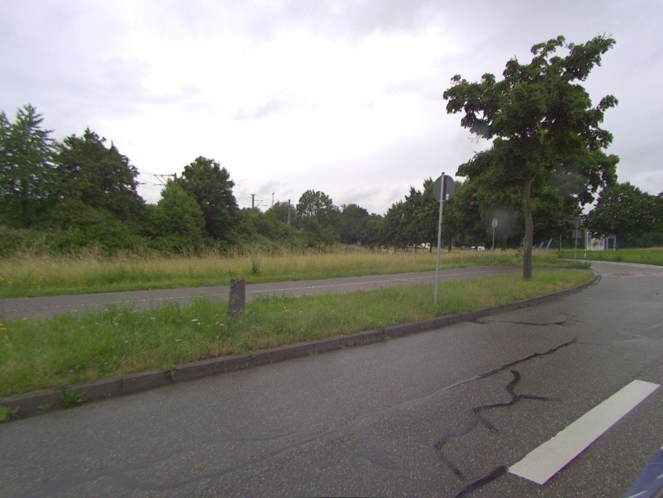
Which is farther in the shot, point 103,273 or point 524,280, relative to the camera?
point 524,280

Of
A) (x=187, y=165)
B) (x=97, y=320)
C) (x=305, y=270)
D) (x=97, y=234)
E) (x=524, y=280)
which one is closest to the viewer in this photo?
(x=97, y=320)

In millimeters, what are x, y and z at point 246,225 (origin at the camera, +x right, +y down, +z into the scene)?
(-12341, -3206, 60303)

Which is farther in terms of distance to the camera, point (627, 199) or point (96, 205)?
point (627, 199)

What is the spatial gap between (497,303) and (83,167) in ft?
117

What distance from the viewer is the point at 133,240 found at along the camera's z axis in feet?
110

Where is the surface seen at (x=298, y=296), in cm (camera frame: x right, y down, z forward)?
(-74, 104, 939)

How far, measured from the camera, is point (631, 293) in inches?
515

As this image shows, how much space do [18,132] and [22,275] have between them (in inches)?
1128

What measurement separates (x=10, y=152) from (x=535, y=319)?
1497 inches

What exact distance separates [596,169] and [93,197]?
40.5m

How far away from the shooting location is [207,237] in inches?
1826

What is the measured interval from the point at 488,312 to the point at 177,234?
34.5 metres

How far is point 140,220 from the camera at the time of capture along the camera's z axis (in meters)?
42.2

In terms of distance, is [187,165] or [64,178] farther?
[187,165]

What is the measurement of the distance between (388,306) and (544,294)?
19.9 feet

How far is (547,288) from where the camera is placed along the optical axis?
41.6ft

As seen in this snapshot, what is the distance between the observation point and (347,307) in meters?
7.89

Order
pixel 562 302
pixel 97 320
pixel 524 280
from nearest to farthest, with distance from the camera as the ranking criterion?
1. pixel 97 320
2. pixel 562 302
3. pixel 524 280

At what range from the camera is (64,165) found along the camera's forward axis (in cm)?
3601

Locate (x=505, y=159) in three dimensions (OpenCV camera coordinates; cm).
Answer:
(632, -311, 1467)

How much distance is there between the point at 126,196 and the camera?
119ft

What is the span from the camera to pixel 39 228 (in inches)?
1172
